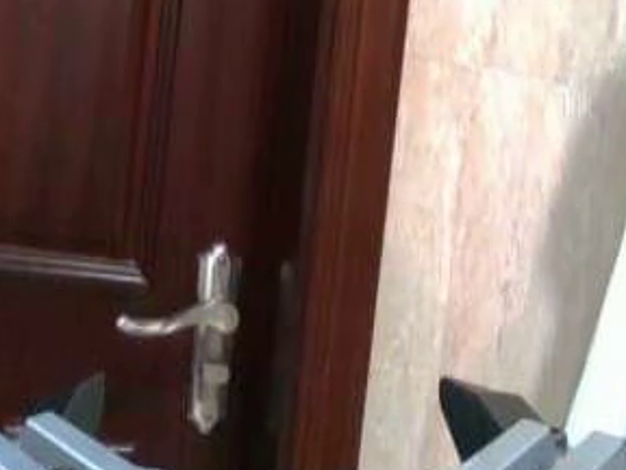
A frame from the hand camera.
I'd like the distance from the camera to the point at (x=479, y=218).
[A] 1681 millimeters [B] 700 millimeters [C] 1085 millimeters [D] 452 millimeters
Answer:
B
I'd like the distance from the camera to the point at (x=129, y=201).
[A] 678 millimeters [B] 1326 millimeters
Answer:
A
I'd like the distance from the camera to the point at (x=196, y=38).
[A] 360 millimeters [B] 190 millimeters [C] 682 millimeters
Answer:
C
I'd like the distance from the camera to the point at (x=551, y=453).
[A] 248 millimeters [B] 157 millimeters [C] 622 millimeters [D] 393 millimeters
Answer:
B
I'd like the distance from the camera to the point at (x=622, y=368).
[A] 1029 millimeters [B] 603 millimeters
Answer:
B
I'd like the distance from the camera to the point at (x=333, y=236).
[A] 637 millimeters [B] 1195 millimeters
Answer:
A
